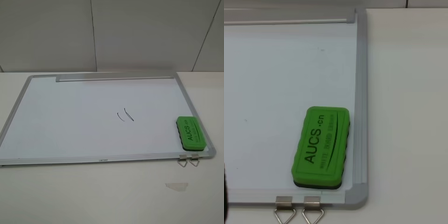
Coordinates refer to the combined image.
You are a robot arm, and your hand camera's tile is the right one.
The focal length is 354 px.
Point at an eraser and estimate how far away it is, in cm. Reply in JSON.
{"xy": [322, 145], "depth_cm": 42.4}
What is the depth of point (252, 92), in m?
0.533
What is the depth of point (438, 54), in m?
0.558
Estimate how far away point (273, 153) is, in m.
0.452
